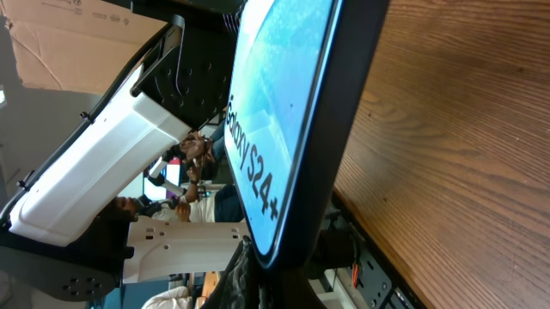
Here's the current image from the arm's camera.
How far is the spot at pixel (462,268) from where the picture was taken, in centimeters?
Approximately 31.6cm.
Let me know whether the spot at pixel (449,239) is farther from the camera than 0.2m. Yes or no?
Yes.
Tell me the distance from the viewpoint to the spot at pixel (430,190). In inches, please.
Its depth is about 14.2in.
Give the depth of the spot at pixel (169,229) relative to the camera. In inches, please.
14.6in.
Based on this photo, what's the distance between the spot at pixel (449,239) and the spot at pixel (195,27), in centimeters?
It comes to 36.0cm.
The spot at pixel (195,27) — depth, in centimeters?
Maybe 22.8cm.
